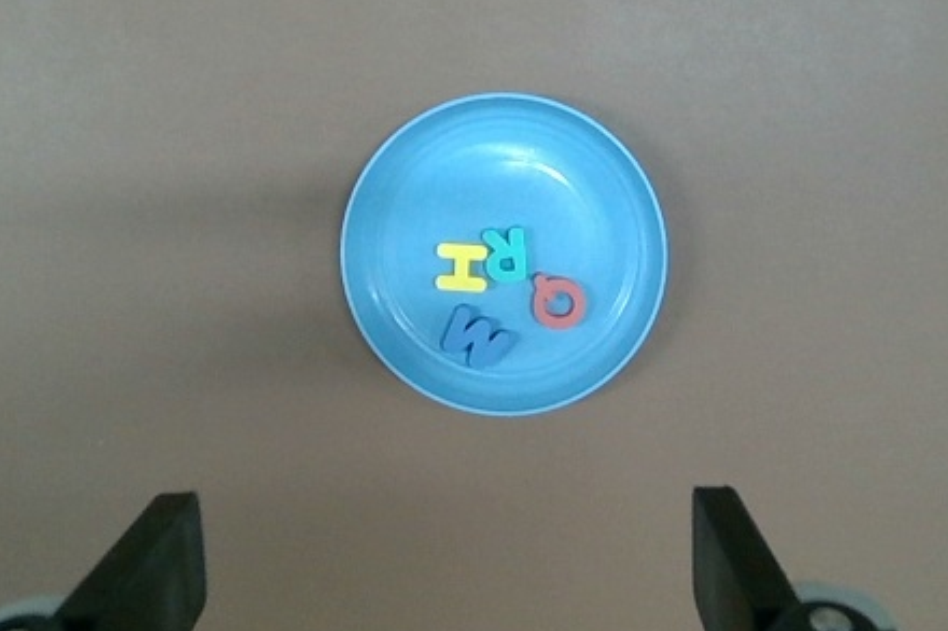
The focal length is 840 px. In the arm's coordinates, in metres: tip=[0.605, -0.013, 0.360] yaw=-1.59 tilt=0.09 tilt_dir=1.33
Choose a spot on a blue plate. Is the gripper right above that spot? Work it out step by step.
Blue plate: pixel (507, 199)
Where the gripper would land: (534, 237)
Gap right in the picture ~ -0.016 m
Gap up in the picture ~ 0.024 m
Picture right, in the arm's axes = (cos(yaw), sin(yaw)) = (cos(-1.59), sin(-1.59)) = (-0.019, -1.000)
Picture up, in the arm's axes = (-sin(yaw), cos(yaw)) = (1.000, -0.019)
Move = gap right * picture right + gap up * picture up = -0.016 * (-0.019, -1.000) + 0.024 * (1.000, -0.019) = (0.024, 0.016) m
Goal = tip + move = (0.605, -0.013) + (0.024, 0.016) = (0.629, 0.003) m
Length of the move = sqrt(0.024**2 + 0.016**2) = 0.029 m
Lined up (within 0.02 m)? 0.029 >= 0.02, so no
